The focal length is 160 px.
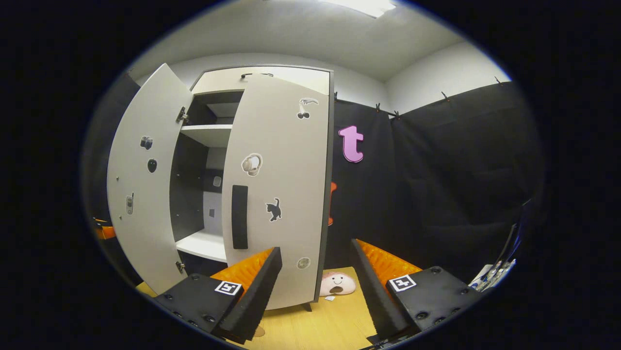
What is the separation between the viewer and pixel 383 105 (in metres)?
1.797

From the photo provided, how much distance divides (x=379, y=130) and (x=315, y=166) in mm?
951

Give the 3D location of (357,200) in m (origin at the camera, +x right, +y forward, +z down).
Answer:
(0.317, 1.006, 0.167)

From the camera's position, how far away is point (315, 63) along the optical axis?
1.626m

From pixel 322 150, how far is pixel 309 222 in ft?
0.767

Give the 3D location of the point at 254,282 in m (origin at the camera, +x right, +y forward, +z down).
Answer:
(-0.038, 0.078, 0.080)

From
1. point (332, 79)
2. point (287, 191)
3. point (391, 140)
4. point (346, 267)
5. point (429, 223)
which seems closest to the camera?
point (287, 191)

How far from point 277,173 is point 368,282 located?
0.338 m

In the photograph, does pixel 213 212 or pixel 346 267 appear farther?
pixel 346 267

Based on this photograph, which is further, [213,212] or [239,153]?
[213,212]

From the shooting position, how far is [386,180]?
106.4 cm

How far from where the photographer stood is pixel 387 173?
107.7cm

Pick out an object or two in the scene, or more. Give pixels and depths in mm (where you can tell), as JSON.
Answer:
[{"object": "cabinet", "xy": [262, 80]}, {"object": "dark handle", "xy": [239, 216]}, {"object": "pale plush toy", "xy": [337, 284], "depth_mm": 592}]

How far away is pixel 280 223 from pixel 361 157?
2.757 ft

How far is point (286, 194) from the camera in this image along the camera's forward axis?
0.387 meters

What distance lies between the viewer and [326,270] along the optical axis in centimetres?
92.8

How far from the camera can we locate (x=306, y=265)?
402mm

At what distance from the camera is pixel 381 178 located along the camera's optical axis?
3.465 feet
